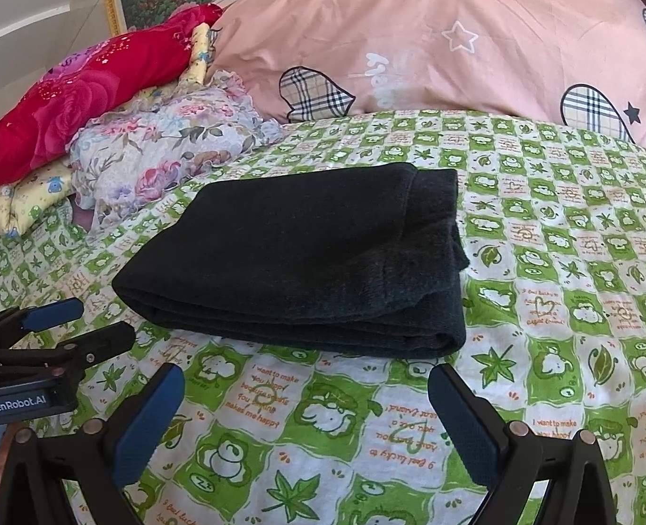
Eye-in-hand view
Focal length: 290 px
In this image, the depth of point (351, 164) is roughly 14.7 inches.
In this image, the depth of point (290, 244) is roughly 6.8 inches.
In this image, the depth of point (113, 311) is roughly 9.2 inches.
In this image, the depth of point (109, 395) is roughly 5.8 inches.
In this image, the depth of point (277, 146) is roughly 19.6 inches.
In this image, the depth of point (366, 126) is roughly 17.6 inches.
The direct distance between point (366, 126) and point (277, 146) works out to 6.4 inches.
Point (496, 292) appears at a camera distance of 6.9 inches.
